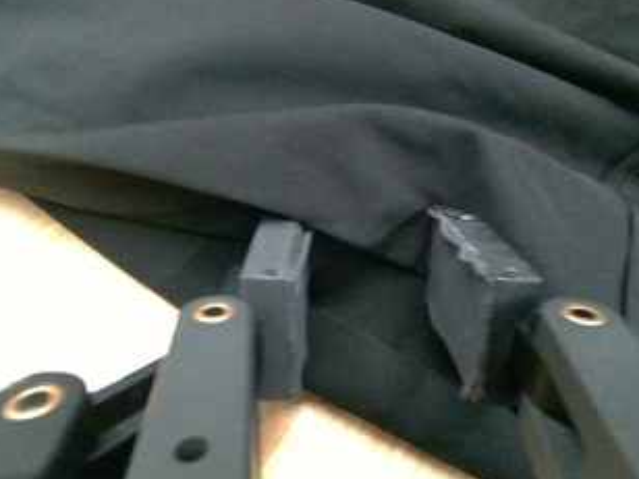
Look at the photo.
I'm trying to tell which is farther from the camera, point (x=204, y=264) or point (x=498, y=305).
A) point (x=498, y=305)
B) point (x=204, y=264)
B
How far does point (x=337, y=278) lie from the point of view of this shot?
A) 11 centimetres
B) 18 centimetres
A
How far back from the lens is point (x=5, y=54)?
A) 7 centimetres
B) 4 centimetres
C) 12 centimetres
C
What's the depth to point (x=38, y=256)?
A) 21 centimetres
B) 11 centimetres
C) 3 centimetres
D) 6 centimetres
B
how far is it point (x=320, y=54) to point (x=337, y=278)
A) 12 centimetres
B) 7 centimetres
B
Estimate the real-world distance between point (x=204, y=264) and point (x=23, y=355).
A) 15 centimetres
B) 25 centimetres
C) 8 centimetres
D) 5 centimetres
D
